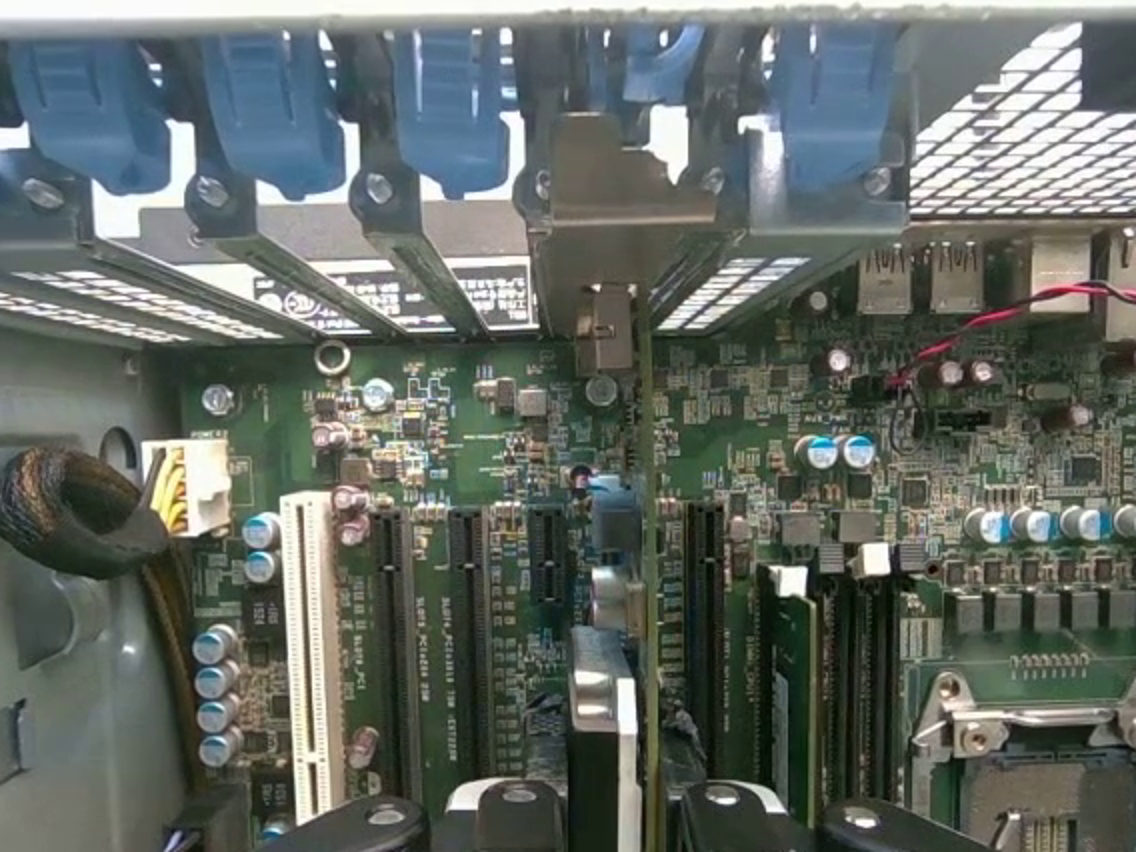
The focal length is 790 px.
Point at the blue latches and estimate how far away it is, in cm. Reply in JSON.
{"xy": [267, 101], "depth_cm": 8.1}
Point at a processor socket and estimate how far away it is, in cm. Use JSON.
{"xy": [1049, 781], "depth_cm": 21.3}
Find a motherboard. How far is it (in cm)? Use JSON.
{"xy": [469, 443], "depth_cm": 20.7}
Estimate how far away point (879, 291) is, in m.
0.191
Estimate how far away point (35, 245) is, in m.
0.097
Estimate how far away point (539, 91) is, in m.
0.092
